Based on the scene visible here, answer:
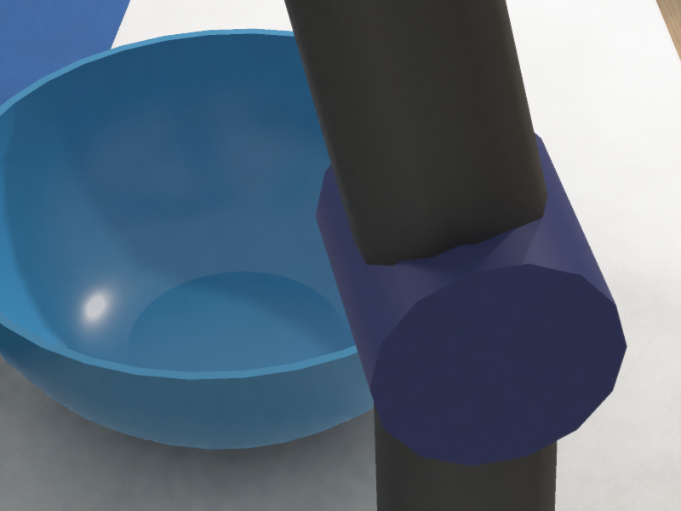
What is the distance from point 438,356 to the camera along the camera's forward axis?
508mm

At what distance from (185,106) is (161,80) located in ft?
0.042

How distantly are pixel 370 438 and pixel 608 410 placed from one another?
7.5 cm

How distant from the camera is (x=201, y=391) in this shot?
69.0cm

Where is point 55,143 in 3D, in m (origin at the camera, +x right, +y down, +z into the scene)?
(-0.094, -0.037, 0.810)

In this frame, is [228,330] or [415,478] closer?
[415,478]

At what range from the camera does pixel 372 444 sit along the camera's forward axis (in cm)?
75.9

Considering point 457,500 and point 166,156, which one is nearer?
point 457,500

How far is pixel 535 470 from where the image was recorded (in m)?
0.553

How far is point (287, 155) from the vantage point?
2.727ft

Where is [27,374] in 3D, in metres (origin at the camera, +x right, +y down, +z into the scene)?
(-0.092, 0.035, 0.722)

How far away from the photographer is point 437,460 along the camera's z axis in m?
0.544

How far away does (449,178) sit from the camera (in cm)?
49.1

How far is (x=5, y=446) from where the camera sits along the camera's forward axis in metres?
0.764

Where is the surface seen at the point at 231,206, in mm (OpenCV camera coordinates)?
(-37, -17, 831)

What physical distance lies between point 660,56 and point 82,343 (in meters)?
0.261

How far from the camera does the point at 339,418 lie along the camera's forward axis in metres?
0.722

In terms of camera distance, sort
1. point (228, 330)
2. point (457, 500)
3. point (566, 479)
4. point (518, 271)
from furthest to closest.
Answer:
1. point (228, 330)
2. point (566, 479)
3. point (457, 500)
4. point (518, 271)

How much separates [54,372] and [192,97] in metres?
0.154

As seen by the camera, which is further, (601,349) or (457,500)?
(457,500)

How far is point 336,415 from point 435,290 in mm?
223

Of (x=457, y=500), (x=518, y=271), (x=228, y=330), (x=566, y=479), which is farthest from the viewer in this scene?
(x=228, y=330)

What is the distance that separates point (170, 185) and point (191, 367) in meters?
0.076
